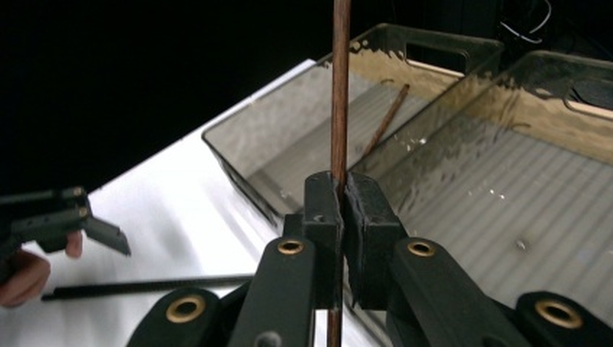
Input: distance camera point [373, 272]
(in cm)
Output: Approximately 7.5 cm.
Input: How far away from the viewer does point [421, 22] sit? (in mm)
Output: 1261 mm, roughly.
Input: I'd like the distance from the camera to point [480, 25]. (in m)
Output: Around 1.101 m.
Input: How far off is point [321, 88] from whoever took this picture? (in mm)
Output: Depth: 374 mm.
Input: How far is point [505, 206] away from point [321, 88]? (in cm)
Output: It comes to 22.6 cm.
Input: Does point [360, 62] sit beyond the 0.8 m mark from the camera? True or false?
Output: False
